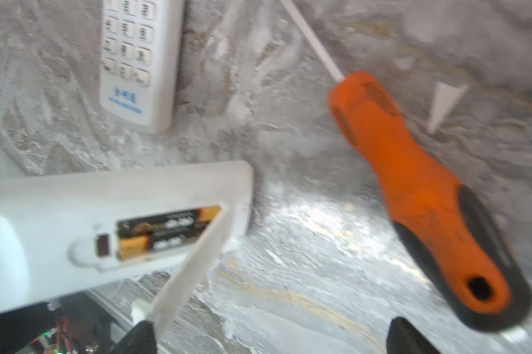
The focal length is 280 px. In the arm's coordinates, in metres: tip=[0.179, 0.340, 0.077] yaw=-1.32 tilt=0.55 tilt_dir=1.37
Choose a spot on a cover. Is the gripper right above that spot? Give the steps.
Cover: at (191, 272)
Going straight down, the gripper lands at: (326, 249)
Offset right in the picture: about -0.037 m
Offset up in the picture: about 0.009 m, after correcting for the viewing angle (in raw pixels, the point is below the landing spot)
Picture right, in the arm's axes = (cos(yaw), sin(yaw)) = (cos(-1.32), sin(-1.32)) = (0.248, -0.969)
Picture up, in the arm's axes = (-sin(yaw), cos(yaw)) = (0.969, 0.248)
Move = offset right * picture right + offset up * picture up = -0.037 * (0.248, -0.969) + 0.009 * (0.969, 0.248) = (0.000, 0.038) m
New position = tip + move = (0.179, 0.340) + (0.000, 0.038) = (0.179, 0.378) m
Length of the move = sqrt(0.000^2 + 0.038^2) = 0.038 m
Lined up (within 0.02 m)? 0.038 >= 0.02, so no
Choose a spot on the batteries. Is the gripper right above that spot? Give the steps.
Batteries: at (165, 223)
Going straight down, the gripper lands at: (326, 249)
Offset right in the picture: about -0.057 m
Offset up in the picture: about 0.022 m
Picture right, in the arm's axes = (cos(yaw), sin(yaw)) = (cos(-1.32), sin(-1.32)) = (0.248, -0.969)
Picture up, in the arm's axes = (-sin(yaw), cos(yaw)) = (0.969, 0.248)
Move = offset right * picture right + offset up * picture up = -0.057 * (0.248, -0.969) + 0.022 * (0.969, 0.248) = (0.007, 0.061) m
New position = tip + move = (0.179, 0.340) + (0.007, 0.061) = (0.186, 0.401) m
Length of the move = sqrt(0.007^2 + 0.061^2) = 0.061 m
Lined up (within 0.02 m)? 0.061 >= 0.02, so no
